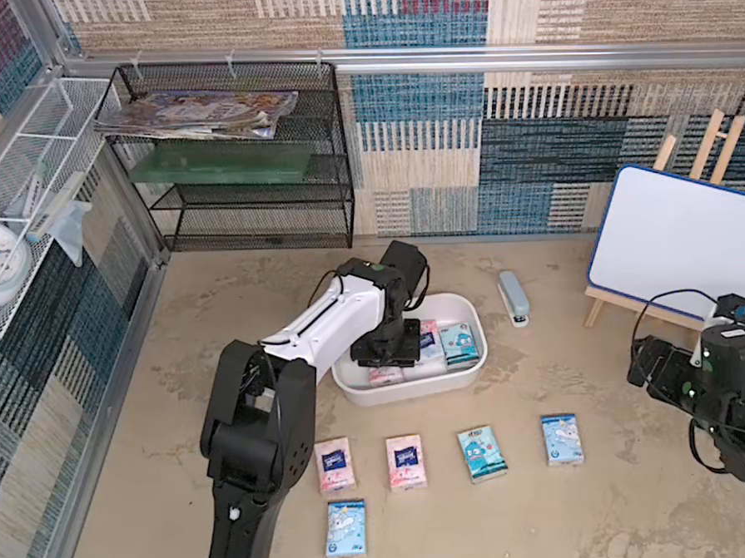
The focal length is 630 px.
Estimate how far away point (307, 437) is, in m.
0.610
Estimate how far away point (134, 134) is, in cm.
81.5
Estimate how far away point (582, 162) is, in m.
1.149
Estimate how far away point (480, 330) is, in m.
1.013
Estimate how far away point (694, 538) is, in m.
0.868
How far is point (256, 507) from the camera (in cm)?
59.9
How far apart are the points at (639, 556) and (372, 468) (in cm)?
39.1
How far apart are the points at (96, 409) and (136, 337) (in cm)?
16.3
